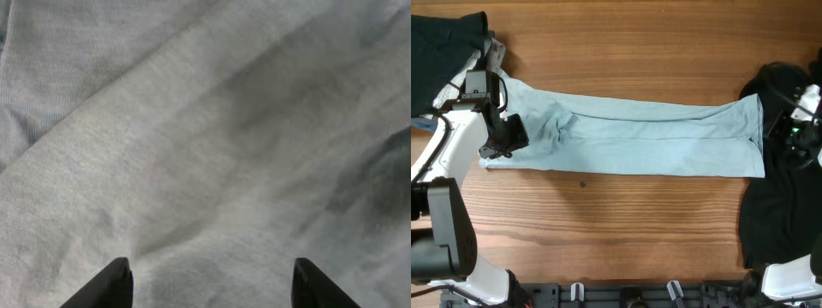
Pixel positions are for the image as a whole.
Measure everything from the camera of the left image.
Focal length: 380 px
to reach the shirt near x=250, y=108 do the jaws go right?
Yes
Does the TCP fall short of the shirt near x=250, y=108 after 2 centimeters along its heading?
Yes
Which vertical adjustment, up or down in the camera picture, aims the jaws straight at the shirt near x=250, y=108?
Shift up.
